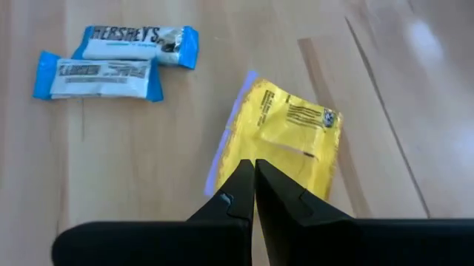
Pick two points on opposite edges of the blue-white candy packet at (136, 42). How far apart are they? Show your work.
Real size ~ 8.6 cm
Endpoints: (83, 38), (198, 48)
Apparent size = sqrt((198 - 83)**2 + (48 - 38)**2) = 115 px
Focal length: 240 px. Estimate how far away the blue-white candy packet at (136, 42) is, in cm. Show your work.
Distance = focal length * real size / apparent size = 240 * 8.6 / 115 = 17.9 cm
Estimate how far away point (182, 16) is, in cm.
19.3
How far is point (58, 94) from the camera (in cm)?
16.3
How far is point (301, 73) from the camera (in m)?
0.178
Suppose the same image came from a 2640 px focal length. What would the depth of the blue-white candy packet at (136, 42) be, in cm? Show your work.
Distance = focal length * real size / apparent size = 2640 * 8.6 / 115 = 197.4 cm
